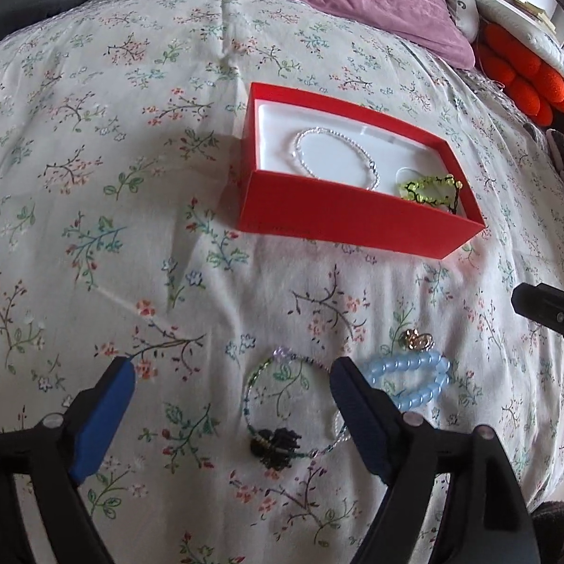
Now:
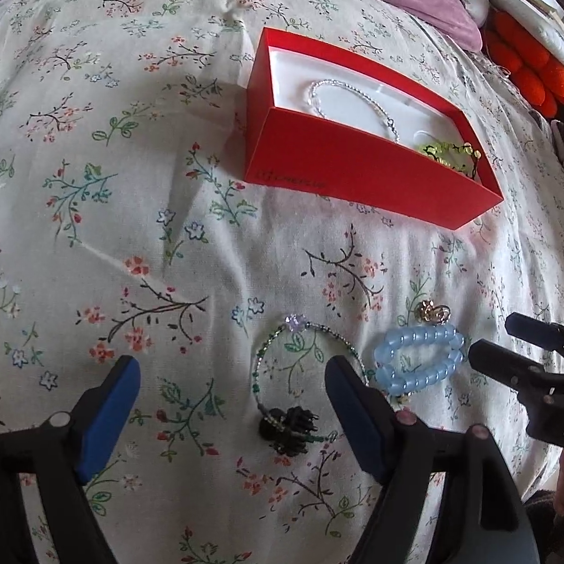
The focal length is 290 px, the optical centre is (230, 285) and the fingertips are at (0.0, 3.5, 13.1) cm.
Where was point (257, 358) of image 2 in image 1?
[248, 386]
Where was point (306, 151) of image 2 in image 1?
[290, 204]
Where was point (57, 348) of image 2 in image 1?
[77, 376]
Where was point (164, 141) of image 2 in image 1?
[167, 196]
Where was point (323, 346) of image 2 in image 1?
[309, 375]
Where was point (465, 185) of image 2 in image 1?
[445, 219]
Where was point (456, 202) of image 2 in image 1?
[438, 236]
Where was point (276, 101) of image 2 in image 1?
[261, 160]
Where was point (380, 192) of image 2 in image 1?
[362, 234]
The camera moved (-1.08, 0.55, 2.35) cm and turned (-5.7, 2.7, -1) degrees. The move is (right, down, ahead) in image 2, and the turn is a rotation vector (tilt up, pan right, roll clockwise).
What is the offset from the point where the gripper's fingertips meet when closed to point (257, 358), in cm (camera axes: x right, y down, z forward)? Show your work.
Same point in image 1: (248, 386)
Lens distortion: small
With the camera's turn undone = (248, 386) rotated by (5.7, -2.7, 1) degrees = (233, 355)
Parallax in x = 233 - 257 = -24 px
Pixels from centre = 233 - 230 = 3 px
Depth = (focal length * move right - pixels from centre * move ahead) / parallax = (290 * (-1.08) - 3 * 2.35) / (-24) = (-313.2 - 7.05) / (-24) = -320.25 / (-24) = 13.3 cm
Right of the camera = (x - centre x) * depth / focal length = (257 - 230) * 13.3 / 290 = 1.2 cm
Down from the camera = (y - centre y) * depth / focal length = (358 - 285) * 13.3 / 290 = 3.3 cm
Offset = (right, down, depth) - fingertips = (1.2, 3.3, 13.3) - (0.0, 3.5, 13.1) = (1.2, -0.2, 0.2) cm
Would closing now pinch that exact spot? yes
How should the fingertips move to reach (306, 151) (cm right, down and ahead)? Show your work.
Same point in image 1: (290, 204)
Lens distortion: too large to triangulate
Estimated depth ≈ 12.7 cm
Right of the camera ≈ 3.7 cm
Down from the camera ≈ -6.5 cm
Offset = (right, down, depth) - fingertips = (3.7, -6.5, 12.7) - (0.0, 3.5, 13.1) = (3.7, -10.0, -0.4) cm
Would closing now pinch that exact spot? no
